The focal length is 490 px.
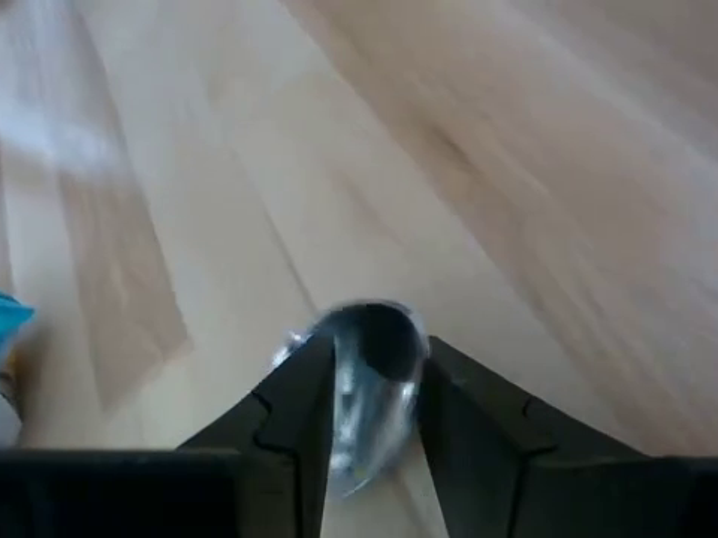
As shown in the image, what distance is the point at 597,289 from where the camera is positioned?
9.9cm

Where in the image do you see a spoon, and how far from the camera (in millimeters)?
(365, 380), 105 millimeters

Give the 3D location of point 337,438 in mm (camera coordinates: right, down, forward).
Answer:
(-5, 37, 107)

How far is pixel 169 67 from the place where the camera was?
198 millimetres

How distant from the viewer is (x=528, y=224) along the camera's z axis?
109 mm

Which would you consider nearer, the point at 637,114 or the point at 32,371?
the point at 637,114

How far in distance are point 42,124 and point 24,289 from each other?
0.309ft

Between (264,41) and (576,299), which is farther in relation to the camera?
(264,41)

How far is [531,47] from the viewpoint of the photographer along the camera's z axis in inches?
4.71

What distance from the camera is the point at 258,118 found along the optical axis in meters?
0.162

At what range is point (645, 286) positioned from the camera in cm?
9.5

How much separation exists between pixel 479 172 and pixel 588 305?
0.040m

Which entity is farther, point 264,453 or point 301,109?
point 301,109

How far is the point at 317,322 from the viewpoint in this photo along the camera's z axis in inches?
4.83

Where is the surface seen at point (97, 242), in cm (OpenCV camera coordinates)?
(-10.6, -1.1, 19.1)

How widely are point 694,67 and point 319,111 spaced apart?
3.68 inches

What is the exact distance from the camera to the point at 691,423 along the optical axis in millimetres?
86

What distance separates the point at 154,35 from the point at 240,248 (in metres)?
0.128
